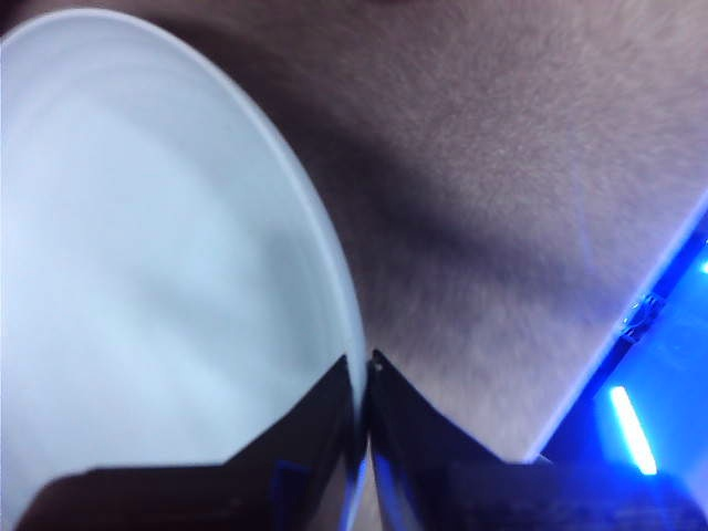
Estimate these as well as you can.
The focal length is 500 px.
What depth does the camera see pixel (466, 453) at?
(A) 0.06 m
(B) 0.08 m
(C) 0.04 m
B
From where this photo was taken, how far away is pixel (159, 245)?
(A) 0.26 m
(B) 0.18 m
B
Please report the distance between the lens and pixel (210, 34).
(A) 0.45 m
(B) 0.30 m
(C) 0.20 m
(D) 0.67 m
C
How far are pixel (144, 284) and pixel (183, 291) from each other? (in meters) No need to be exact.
0.02 m
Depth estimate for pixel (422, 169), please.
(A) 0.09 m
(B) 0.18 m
B
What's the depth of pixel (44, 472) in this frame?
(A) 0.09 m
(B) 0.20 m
B
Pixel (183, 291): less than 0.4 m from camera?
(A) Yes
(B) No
A
